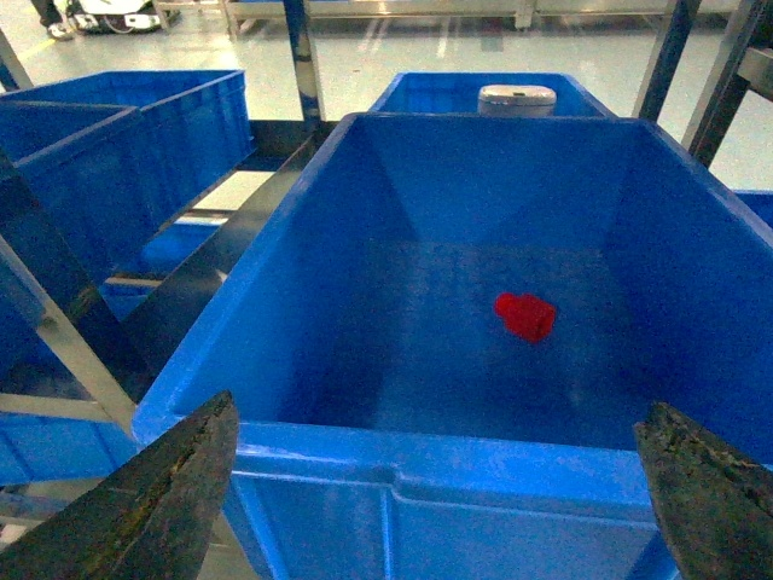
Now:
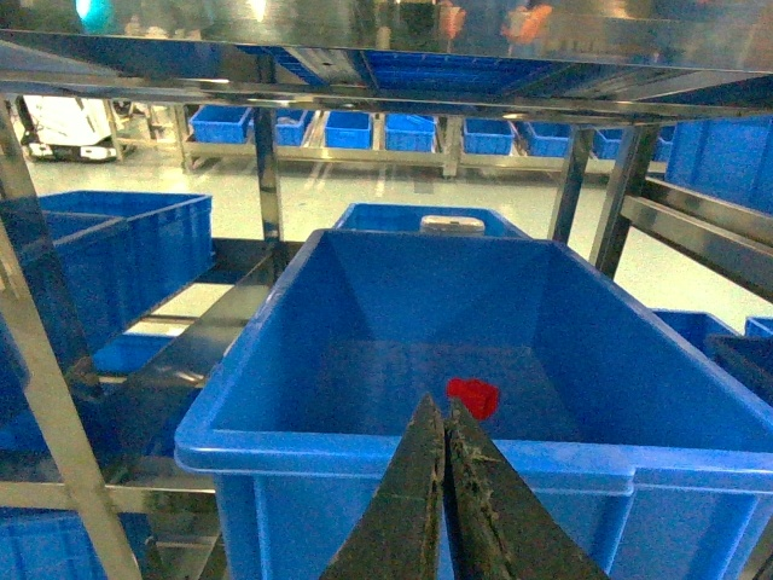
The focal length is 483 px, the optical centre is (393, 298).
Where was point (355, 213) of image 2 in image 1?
[403, 85]
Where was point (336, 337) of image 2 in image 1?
[376, 238]
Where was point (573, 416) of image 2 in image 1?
[643, 339]
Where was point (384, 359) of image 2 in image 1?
[429, 264]
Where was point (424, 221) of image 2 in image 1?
[483, 94]
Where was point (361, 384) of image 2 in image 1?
[401, 295]
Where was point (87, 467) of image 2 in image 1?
[112, 389]
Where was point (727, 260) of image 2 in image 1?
out of view
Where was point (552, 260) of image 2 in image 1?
[636, 145]
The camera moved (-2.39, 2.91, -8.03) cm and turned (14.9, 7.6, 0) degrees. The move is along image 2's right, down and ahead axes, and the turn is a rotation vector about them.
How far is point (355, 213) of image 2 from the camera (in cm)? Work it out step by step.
Same point in image 1: (403, 85)
Lens distortion: small
With the camera's turn undone = (403, 85) rotated by (-14.9, -7.6, 0) degrees = (340, 222)
Disparity in x = 340 - 355 = -15 px
Pixels from centre = 340 - 393 = -53 px
Depth = (focal length × move right - pixels from centre × move ahead) / disparity = (483 × (-2.39) - (-53) × (-8.03)) / (-15) = (-1154.37 - 425.59) / (-15) = -1579.96 / (-15) = 105.3 cm
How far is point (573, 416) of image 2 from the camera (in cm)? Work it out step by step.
Same point in image 1: (643, 339)
Lens distortion: small
With the camera's turn undone = (643, 339) rotated by (-14.9, -7.6, 0) degrees = (578, 465)
Disparity in y = 465 - 416 = 49 px
Pixels from centre = 465 - 298 = 167 px
Depth = (focal length × move down - pixels from centre × move ahead) / disparity = (483 × 2.91 - 167 × (-8.03)) / 49 = (1405.53 - (-1341.01)) / 49 = 2746.54 / 49 = 56.1 cm
